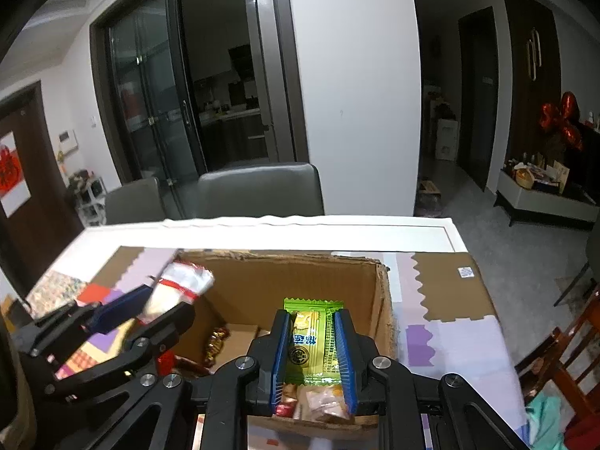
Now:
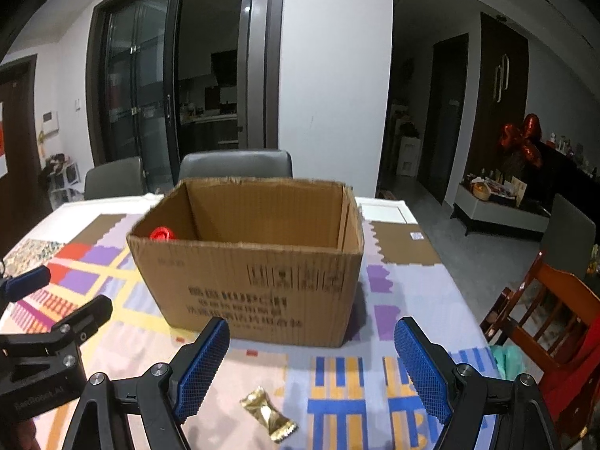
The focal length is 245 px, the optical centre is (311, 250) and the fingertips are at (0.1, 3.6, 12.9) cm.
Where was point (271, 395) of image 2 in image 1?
out of view
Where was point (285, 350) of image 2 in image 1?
[306, 441]
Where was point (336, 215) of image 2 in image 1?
[368, 293]
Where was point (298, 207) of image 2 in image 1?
[320, 285]
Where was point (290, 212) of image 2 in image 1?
[310, 290]
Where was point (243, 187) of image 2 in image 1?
[246, 263]
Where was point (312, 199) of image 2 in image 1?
[337, 278]
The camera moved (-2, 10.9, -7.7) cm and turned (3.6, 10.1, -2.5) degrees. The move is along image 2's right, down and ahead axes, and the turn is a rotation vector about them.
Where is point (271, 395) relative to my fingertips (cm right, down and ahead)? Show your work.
Same point in image 1: out of view, so can't triangulate
Depth by eye ≈ 22.5 cm
Right of the camera ≈ -4.3 cm
Down from the camera ≈ 15.4 cm
Offset = (right, down, depth) − fingertips = (-4.3, 15.4, 22.5) − (0.1, 3.6, 12.9) = (-4.4, 11.8, 9.6) cm
Between the fingers? no
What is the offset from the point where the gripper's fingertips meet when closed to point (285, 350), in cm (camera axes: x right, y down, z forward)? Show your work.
Same point in image 1: (306, 441)
Lens distortion: too large to triangulate
Depth by eye ≈ 27.3 cm
Right of the camera ≈ -3.1 cm
Down from the camera ≈ 11.9 cm
Offset = (right, down, depth) − fingertips = (-3.1, 11.9, 27.3) − (0.1, 3.6, 12.9) = (-3.2, 8.3, 14.4) cm
Between the fingers? no
